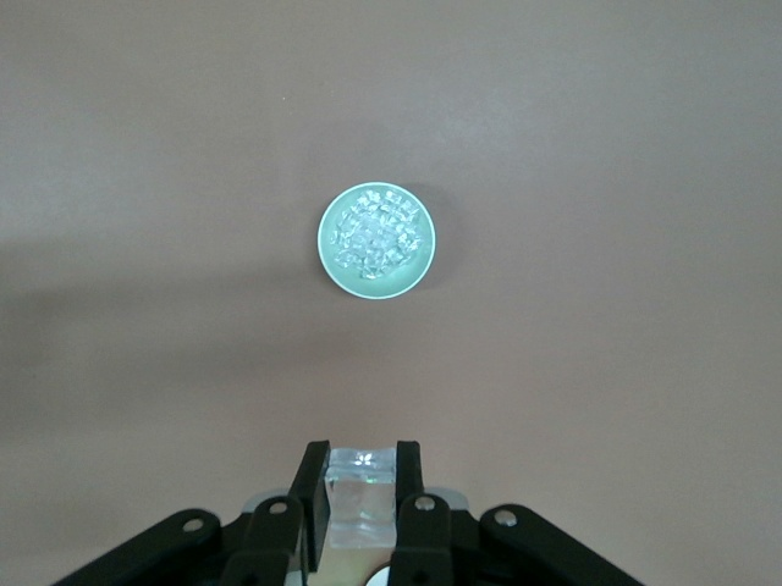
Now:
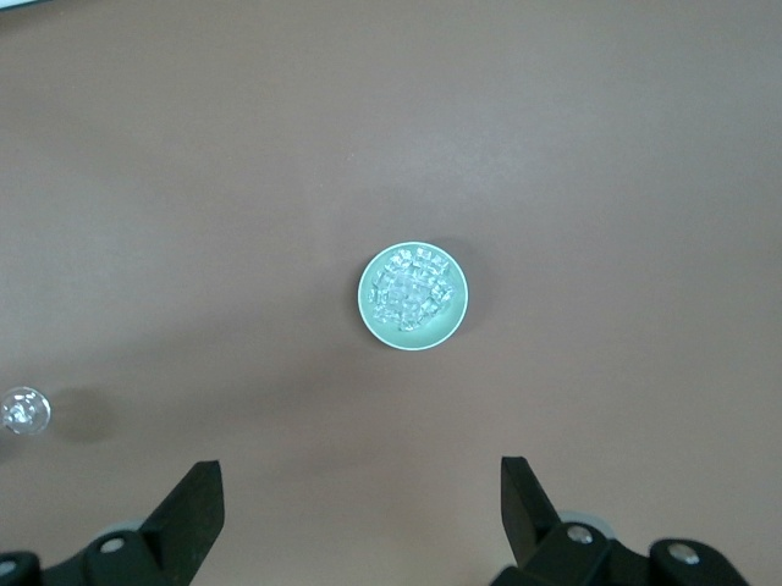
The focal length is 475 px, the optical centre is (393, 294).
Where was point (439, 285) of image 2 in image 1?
[406, 233]
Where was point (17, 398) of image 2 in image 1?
out of view
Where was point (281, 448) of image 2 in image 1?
[228, 389]
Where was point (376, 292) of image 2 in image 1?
[339, 234]
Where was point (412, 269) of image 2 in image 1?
[379, 213]
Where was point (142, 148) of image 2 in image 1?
[94, 47]
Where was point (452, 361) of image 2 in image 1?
[413, 316]
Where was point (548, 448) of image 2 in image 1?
[502, 414]
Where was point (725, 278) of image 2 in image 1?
[705, 258]
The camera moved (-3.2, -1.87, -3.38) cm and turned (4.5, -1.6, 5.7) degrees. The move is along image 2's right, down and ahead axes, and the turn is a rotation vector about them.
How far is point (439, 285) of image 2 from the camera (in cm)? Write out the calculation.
In image 1: (406, 233)
Lens distortion: small
Without the rotation = (406, 233) rotated by (-4.5, 1.6, -5.7) degrees = (415, 269)
Disparity in x = 415 - 439 = -24 px
Pixels from centre = 415 - 393 = 22 px
Depth = (focal length * move right - pixels from centre * move ahead) / disparity = (475 * (-3.2) - 22 * (-3.38)) / (-24) = (-1520 - (-74.36)) / (-24) = -1445.64 / (-24) = 60.2 cm
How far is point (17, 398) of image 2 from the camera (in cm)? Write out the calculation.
In image 1: out of view, so can't triangulate
Depth by eye: about 65.3 cm
